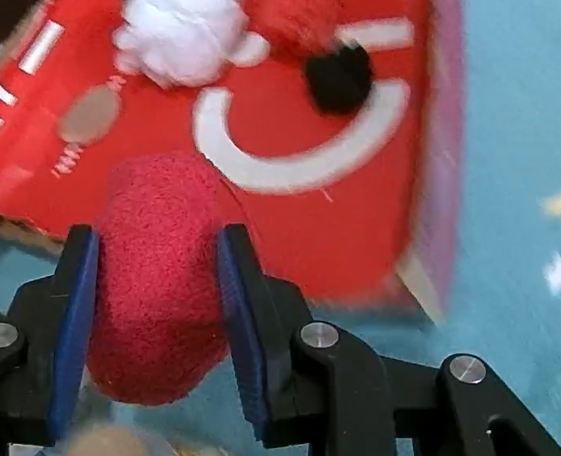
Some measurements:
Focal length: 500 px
Depth-wise, of the surface at [461, 270] and the surface at [62, 310], the nearer is the surface at [62, 310].
In this photo, of the surface at [31, 276] and the surface at [301, 386], the more distant one is the surface at [31, 276].
The surface at [522, 107] appears at a camera distance of 9.5 inches.
Out of the surface at [99, 174] and the surface at [307, 381], the one further from the camera is the surface at [99, 174].
